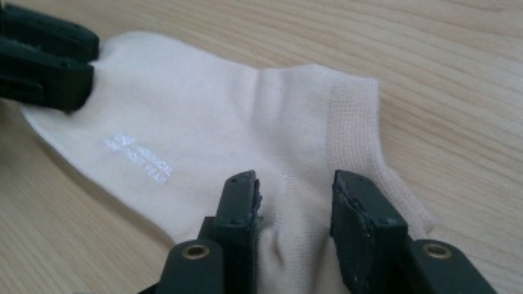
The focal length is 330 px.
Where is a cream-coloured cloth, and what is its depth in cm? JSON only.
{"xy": [190, 118], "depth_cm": 13.2}
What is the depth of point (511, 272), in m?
0.095
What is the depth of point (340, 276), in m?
0.086
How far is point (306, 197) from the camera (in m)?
0.096
